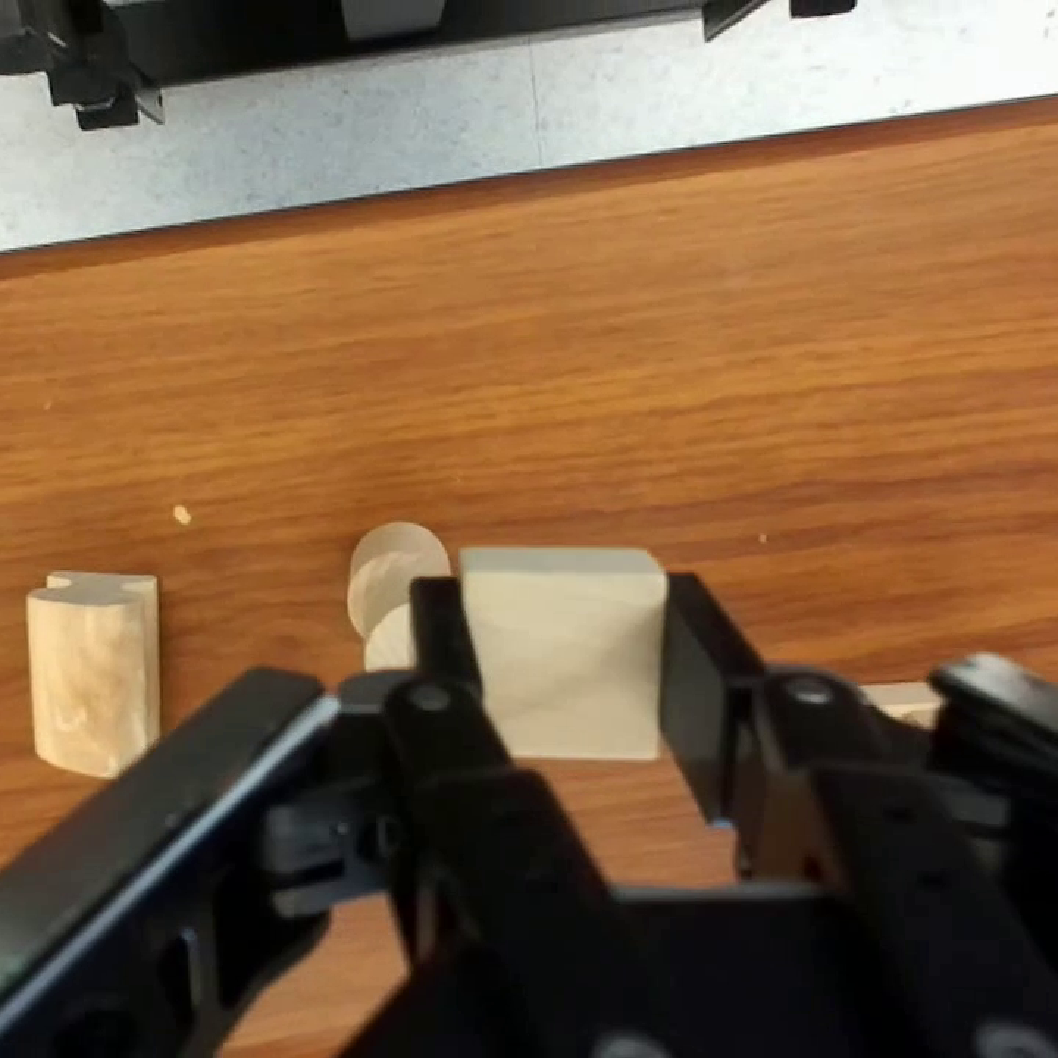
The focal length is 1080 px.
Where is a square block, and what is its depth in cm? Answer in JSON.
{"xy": [560, 600], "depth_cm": 16.8}
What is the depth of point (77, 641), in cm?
28.8
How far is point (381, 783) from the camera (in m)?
0.119
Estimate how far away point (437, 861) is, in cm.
9.6
